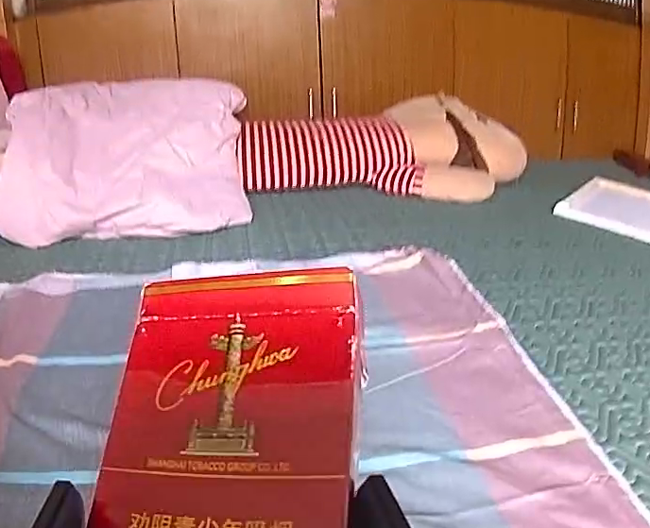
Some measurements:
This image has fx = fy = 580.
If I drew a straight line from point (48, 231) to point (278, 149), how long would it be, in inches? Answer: around 20.5 inches
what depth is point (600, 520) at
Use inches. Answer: around 16.5 inches
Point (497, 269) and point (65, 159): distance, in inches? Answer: around 32.0 inches
